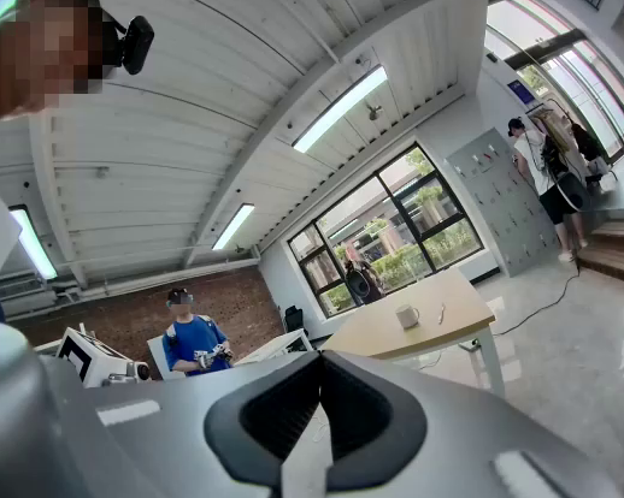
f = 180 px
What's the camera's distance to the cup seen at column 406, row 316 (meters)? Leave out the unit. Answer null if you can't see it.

0.71

